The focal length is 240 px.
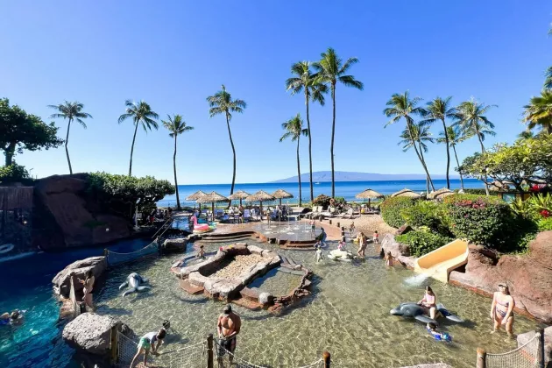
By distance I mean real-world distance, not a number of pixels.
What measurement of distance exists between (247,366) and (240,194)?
21.3 m

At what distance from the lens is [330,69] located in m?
27.0

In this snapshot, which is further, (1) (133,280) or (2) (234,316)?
(1) (133,280)

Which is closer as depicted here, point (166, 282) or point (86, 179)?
point (166, 282)

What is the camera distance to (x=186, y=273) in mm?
10953

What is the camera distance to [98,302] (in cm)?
904

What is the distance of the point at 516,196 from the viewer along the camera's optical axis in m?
19.7

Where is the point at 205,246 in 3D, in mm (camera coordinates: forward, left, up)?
(16766, 5016, -4455)

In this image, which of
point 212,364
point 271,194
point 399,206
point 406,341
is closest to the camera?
point 212,364

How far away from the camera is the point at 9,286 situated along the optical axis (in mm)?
11344

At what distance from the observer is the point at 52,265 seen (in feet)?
47.1

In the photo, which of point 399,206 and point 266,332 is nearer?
point 266,332

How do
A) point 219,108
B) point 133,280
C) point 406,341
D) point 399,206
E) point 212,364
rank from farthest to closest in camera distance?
point 219,108 > point 399,206 > point 133,280 > point 406,341 > point 212,364

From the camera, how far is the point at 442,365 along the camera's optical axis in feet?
15.5

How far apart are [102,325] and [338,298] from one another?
7440mm

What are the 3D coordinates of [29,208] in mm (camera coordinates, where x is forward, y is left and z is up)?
(18297, 19143, -1938)

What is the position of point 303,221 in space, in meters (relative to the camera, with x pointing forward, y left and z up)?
(24.16, -2.83, -3.82)

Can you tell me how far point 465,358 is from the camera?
5.68 m

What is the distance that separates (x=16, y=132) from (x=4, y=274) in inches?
702

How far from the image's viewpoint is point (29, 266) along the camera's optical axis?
1436 centimetres

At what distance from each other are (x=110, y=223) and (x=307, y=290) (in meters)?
18.5

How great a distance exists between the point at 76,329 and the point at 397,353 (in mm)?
8305

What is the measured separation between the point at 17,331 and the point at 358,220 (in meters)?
22.4
